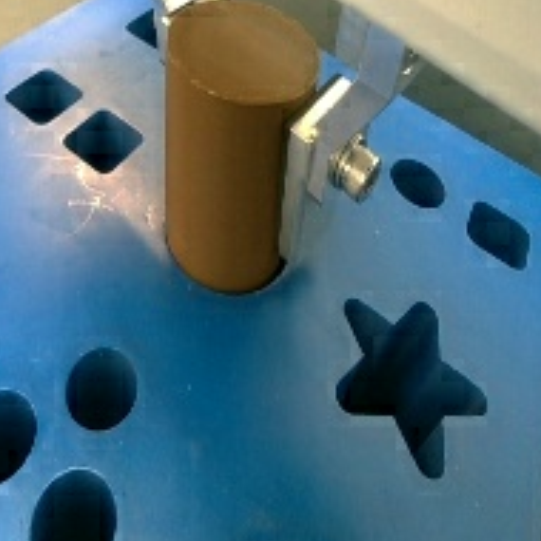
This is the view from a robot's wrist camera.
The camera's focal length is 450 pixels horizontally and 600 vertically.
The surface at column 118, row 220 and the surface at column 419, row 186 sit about 12.4 cm from each other.
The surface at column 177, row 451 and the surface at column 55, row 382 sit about 3.4 cm from each other.
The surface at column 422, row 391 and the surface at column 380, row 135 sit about 8.4 cm from each other.
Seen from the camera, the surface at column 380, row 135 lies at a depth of 19.0 cm.
